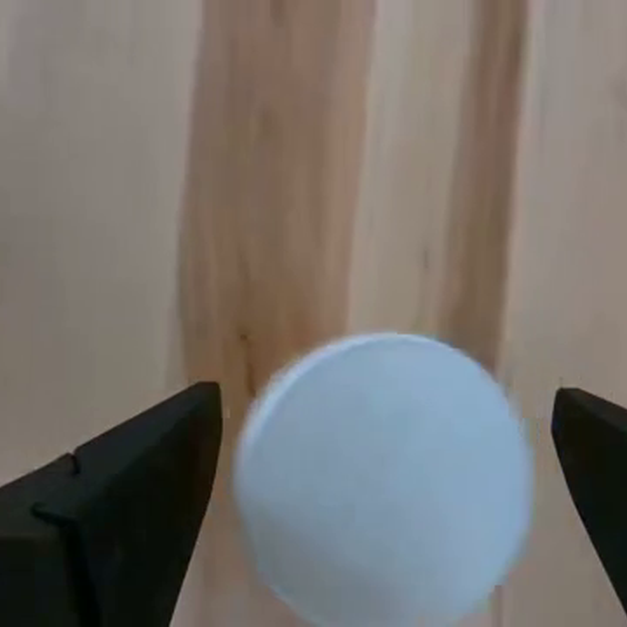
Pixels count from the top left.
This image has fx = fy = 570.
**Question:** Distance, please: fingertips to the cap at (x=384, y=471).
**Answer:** 29 mm.

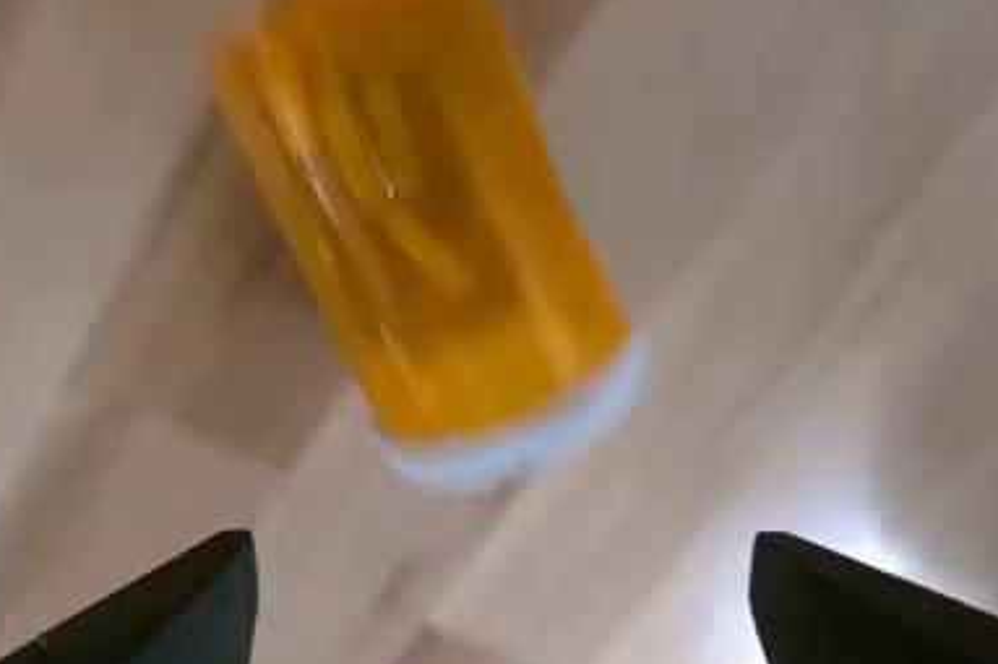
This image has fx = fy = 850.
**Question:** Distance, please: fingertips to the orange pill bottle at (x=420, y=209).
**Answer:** 53 mm.

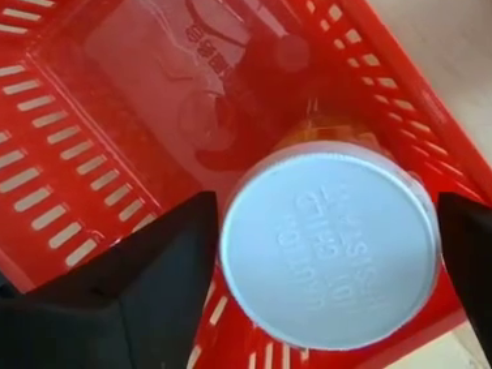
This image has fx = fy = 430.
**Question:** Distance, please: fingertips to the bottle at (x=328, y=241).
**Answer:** 20 mm.

